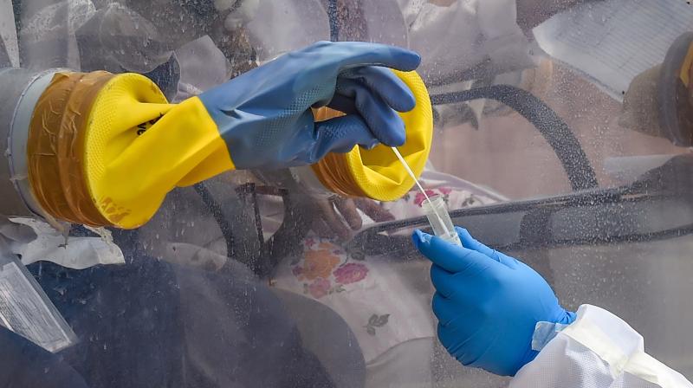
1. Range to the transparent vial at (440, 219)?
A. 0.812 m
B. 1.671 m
A
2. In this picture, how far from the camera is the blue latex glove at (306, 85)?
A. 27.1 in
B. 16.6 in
A
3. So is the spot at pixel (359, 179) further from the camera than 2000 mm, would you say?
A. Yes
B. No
B
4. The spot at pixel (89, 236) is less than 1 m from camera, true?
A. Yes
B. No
A
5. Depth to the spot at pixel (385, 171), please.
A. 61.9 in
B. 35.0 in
B
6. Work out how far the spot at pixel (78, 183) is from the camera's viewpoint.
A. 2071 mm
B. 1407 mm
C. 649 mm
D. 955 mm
C
